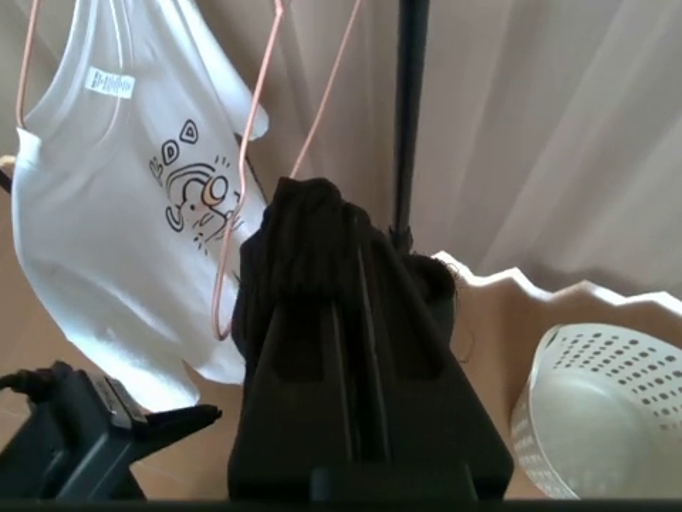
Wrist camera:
Compute the depth of point [310, 165] in camera coordinates. No need to be exact.
=> 42 inches
Compute the depth of point [644, 236] in camera coordinates. No need to be exact.
=> 40 inches
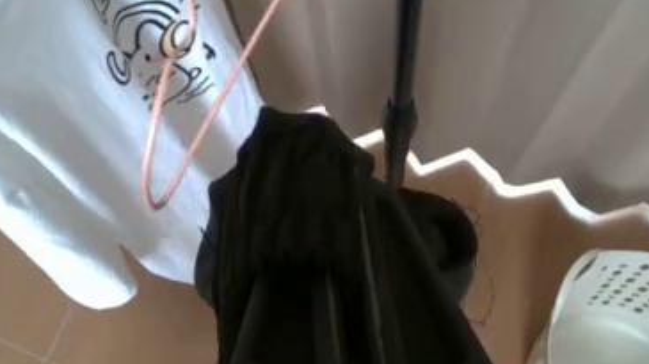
Compute the depth of point [374, 79] in camera coordinates. No need to be exact.
=> 47 inches
Compute the depth of point [461, 61] in camera coordinates. No need to be exact.
=> 40 inches
